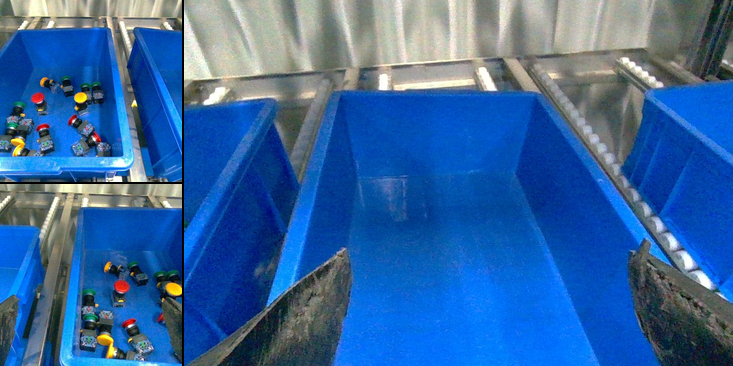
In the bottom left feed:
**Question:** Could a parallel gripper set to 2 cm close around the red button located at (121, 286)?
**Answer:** No.

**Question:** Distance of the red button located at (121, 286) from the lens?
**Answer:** 47.3 cm.

